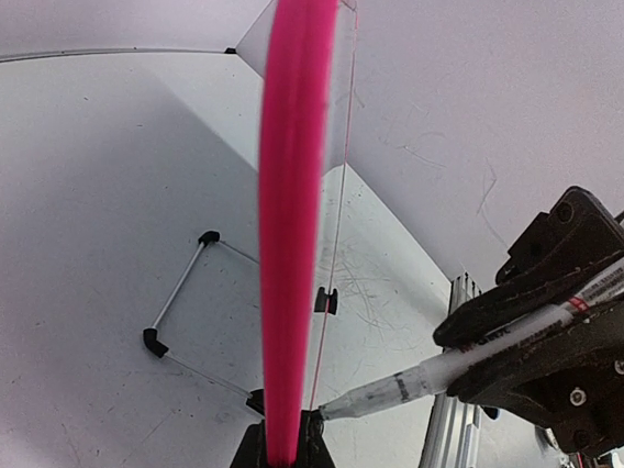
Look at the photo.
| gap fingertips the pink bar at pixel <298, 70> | 4 in |
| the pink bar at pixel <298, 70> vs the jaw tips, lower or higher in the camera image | higher |
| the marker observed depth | 3 in |
